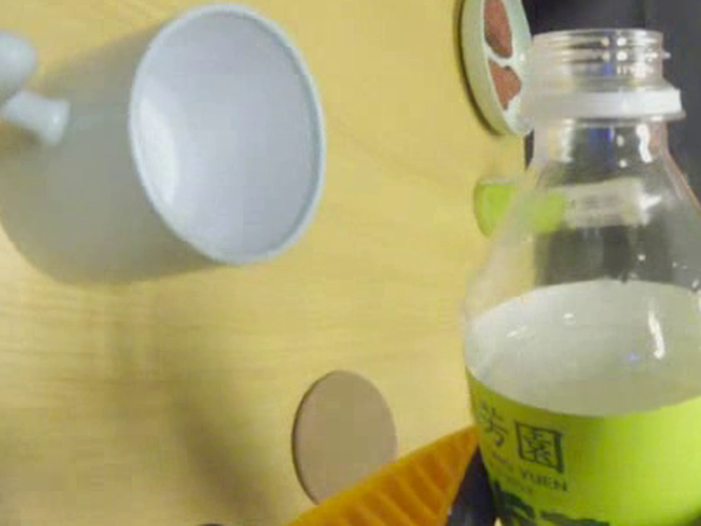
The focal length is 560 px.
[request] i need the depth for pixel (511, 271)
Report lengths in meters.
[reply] I'd estimate 0.106 m.
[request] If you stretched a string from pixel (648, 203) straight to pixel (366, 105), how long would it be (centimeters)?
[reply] That's roughly 39.0 cm.
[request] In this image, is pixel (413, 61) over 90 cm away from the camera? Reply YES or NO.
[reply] NO
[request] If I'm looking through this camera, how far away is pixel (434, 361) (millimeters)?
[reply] It's 495 mm away.
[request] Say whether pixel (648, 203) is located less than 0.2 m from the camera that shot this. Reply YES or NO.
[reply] YES
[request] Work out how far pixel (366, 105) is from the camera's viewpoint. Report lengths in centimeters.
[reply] About 45.5 cm from the camera.
